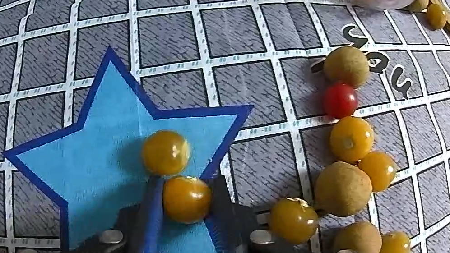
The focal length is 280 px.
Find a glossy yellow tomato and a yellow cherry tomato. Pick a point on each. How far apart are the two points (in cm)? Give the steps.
Glossy yellow tomato: pixel (351, 136), depth ≈ 11.6 cm
Yellow cherry tomato: pixel (165, 150), depth ≈ 11.7 cm
Offset across the image ≈ 8.8 cm
Depth offset = 11.7 - 11.6 = 0.1 cm
Total distance = sqrt(offset across the image^2 + depth offset^2) = sqrt(8.8^2 + 0.1^2) = 8.8 cm
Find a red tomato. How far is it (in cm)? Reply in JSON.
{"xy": [341, 98], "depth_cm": 12.7}
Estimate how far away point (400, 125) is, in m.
0.136
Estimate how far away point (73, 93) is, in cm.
14.6
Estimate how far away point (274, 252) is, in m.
0.069
